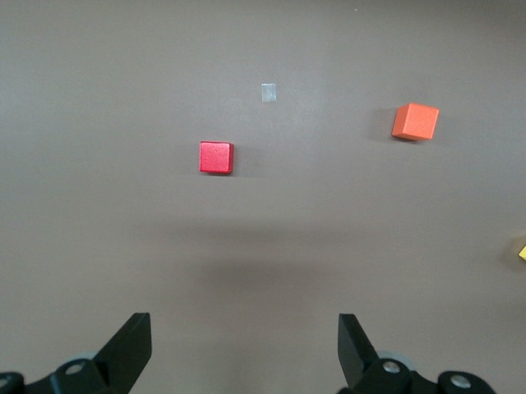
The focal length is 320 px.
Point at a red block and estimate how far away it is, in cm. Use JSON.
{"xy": [216, 155], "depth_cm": 51.1}
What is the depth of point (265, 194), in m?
0.567
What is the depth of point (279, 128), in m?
0.550
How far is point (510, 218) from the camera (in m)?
0.571
